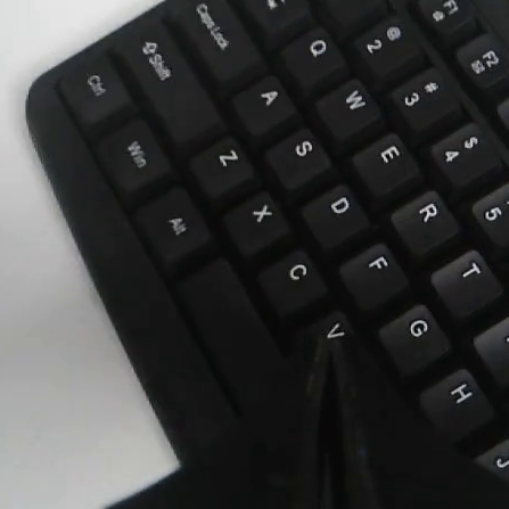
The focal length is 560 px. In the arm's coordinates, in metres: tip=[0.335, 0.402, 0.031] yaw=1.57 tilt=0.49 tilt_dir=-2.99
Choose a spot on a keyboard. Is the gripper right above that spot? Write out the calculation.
Keyboard: pixel (413, 218)
Spot straight below the gripper: (332, 396)
Offset right in the image ≈ 0.020 m
Offset up in the image ≈ 0.045 m
Image right, in the arm's axes = (cos(yaw), sin(yaw)) = (cos(1.57), sin(1.57)) = (0.001, 1.000)
Image up, in the arm's axes = (-sin(yaw), cos(yaw)) = (-1.000, 0.001)
Move = offset right * image right + offset up * image up = 0.020 * (0.001, 1.000) + 0.045 * (-1.000, 0.001) = (-0.045, 0.020) m
New position = tip + move = (0.335, 0.402) + (-0.045, 0.020) = (0.290, 0.422) m
Distance to move = sqrt((-0.045)^2 + 0.020^2) = 0.049 m
Lined up (within 0.02 m)? 0.049 >= 0.02, so no
